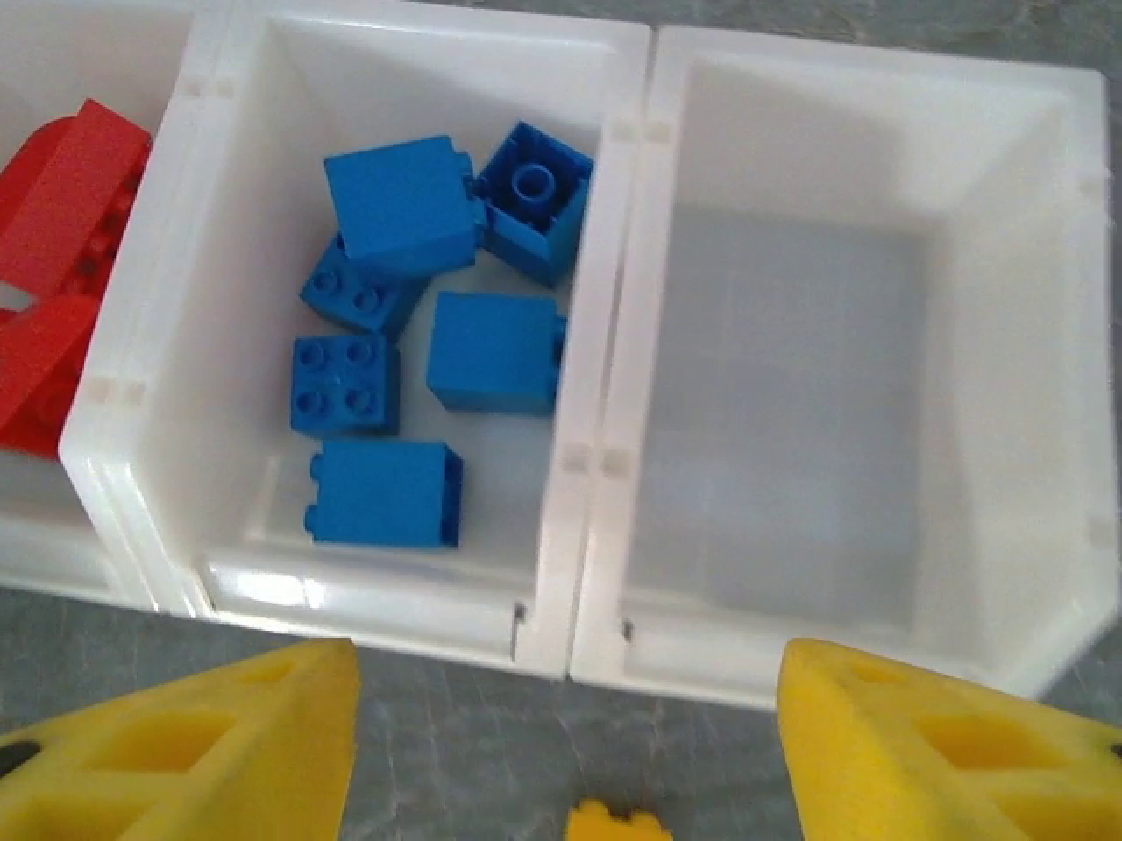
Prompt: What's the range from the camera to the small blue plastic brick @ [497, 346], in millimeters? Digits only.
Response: 215

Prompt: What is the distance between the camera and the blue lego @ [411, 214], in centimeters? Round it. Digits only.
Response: 20

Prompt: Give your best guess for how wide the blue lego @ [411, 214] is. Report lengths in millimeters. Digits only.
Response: 39

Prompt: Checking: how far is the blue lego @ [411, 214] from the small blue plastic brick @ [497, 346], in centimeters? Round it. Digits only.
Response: 5

